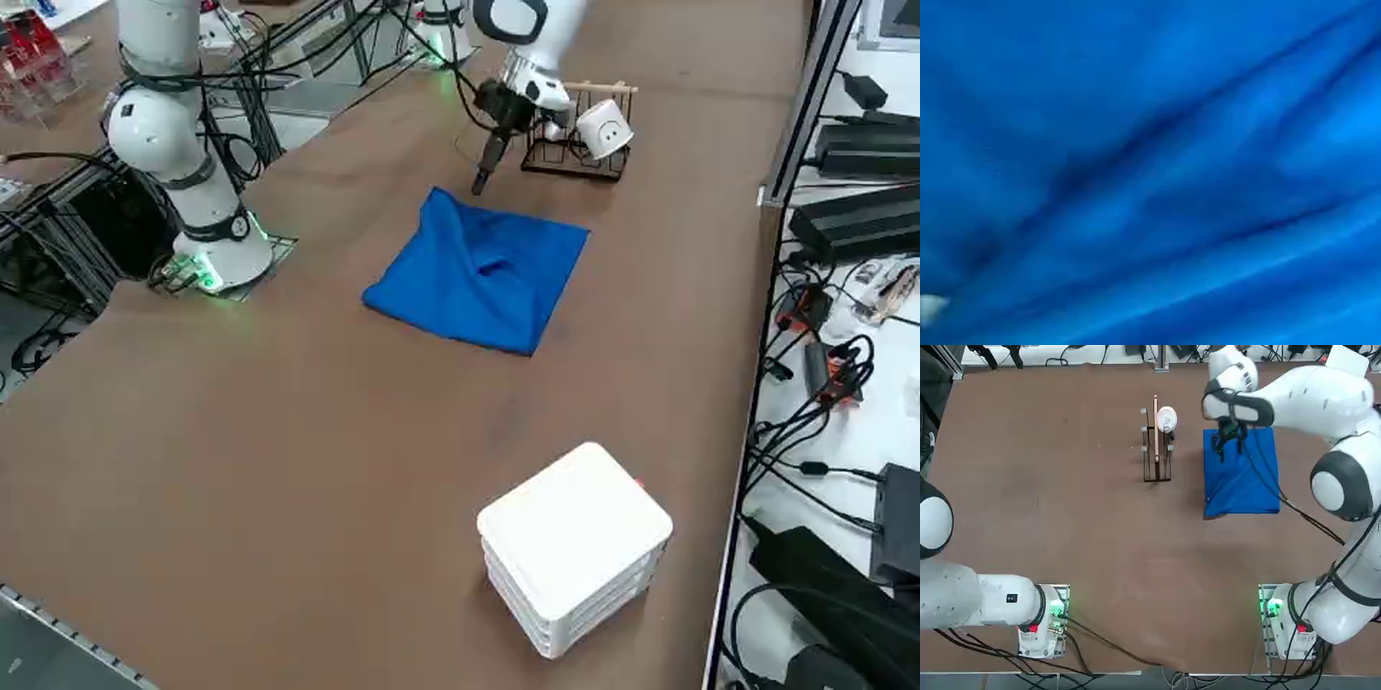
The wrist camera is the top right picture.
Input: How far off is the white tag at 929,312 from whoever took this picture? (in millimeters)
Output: 301 mm
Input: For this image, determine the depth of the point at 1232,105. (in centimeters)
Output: 25.2 cm
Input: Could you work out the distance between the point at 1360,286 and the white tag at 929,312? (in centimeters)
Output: 20.8 cm
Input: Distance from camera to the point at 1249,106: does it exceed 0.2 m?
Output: yes
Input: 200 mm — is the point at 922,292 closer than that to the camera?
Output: no
